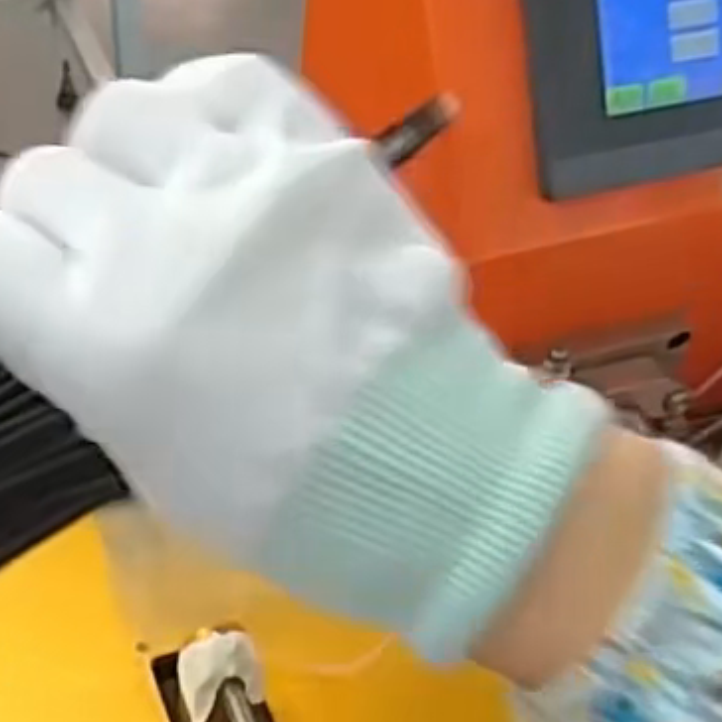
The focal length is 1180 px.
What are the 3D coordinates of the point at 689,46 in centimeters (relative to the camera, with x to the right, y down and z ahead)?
(9.2, -8.8, 35.8)

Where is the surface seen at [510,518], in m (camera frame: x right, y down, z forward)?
(0.026, 0.028, 0.205)

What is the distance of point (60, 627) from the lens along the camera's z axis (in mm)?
364

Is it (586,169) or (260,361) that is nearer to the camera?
(260,361)

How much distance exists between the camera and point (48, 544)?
0.383 meters

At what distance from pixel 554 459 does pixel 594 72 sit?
6.68 inches

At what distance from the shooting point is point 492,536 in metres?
0.205

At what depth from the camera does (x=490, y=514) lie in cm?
20.5

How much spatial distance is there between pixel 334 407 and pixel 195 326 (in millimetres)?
28

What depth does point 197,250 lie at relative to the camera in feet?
0.651

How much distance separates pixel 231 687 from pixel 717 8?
23.7 cm

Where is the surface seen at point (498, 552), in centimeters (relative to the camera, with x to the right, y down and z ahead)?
(2.4, 3.3, 20.4)

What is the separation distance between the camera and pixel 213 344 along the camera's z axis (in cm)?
19.2

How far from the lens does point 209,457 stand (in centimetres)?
19.3

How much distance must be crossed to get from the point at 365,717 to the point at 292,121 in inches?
8.05

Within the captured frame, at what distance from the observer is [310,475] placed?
200mm

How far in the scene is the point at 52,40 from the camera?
1.710 metres

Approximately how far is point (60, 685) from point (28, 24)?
4.956ft

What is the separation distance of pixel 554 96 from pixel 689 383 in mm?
119

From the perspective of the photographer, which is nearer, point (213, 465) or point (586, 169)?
point (213, 465)
